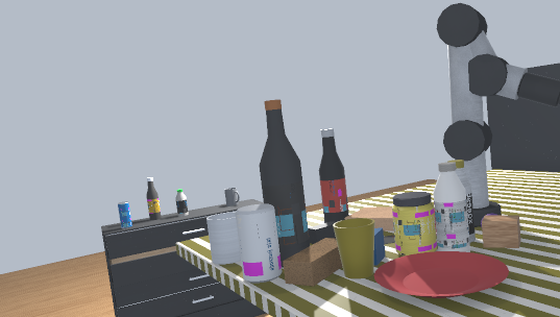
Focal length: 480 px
What's the as-the-crow-flies distance from the bottle near (332,180) to the spot at (504,65)?
1) 0.442 m
2) 0.960 m
1)

Which would the camera see as farther away: the bottle near (332,180) or the box near (313,263)?
1) the bottle
2) the box
1)

What distance is the spot at (486,188) from the camera at?
1) 0.612 m
2) 0.378 m
3) 0.990 m
3)

camera to the spot at (504,65) distance pls
1) 0.919 m
2) 1.659 m
1)

Which is at less depth: the spot at (463,146) or the spot at (354,249)?
1) the spot at (354,249)
2) the spot at (463,146)
1)

What's the range from the camera to the spot at (374,212)?
1) 1.107 m
2) 1.908 m
3) 0.642 m
1)

how far away is the spot at (492,278) from the camera in this shot
1) 0.649 m
2) 0.349 m
1)

